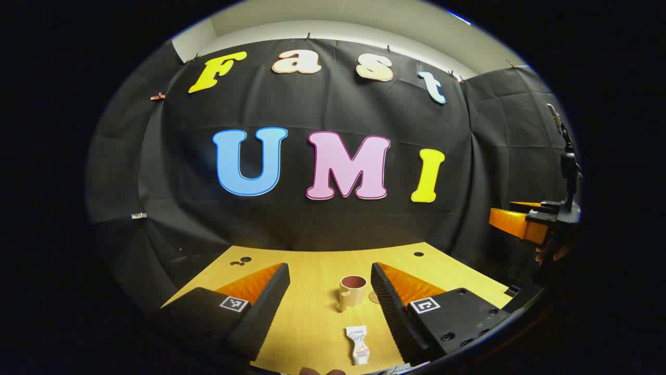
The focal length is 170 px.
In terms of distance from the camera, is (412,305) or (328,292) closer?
(412,305)

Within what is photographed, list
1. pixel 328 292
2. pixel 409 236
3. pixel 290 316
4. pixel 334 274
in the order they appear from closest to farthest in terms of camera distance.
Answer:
pixel 290 316, pixel 328 292, pixel 334 274, pixel 409 236

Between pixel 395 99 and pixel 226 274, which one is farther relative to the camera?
pixel 395 99

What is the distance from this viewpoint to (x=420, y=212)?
76.3cm

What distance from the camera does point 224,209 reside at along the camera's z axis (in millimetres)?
625

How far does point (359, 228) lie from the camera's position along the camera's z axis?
29.37 inches

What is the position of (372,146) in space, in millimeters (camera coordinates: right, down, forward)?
(176, -227, 672)

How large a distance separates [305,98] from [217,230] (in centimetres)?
78.5

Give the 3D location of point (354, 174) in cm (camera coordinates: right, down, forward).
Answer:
(9.5, -8.9, 68.5)

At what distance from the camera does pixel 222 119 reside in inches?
21.34

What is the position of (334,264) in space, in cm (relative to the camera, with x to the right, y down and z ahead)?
(1.3, 34.5, 65.2)

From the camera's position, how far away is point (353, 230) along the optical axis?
74.7cm

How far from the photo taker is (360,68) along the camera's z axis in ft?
1.868

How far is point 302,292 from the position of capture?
0.455 meters

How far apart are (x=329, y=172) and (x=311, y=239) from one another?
356 millimetres

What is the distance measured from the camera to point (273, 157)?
619 millimetres

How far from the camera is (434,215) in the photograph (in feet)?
2.540

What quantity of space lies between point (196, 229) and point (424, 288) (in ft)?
2.912

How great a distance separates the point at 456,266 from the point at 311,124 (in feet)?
3.090

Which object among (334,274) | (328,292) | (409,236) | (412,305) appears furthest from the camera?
(409,236)

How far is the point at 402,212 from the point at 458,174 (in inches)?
17.52

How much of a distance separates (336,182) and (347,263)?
15.76 inches

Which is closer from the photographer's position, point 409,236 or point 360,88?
point 360,88
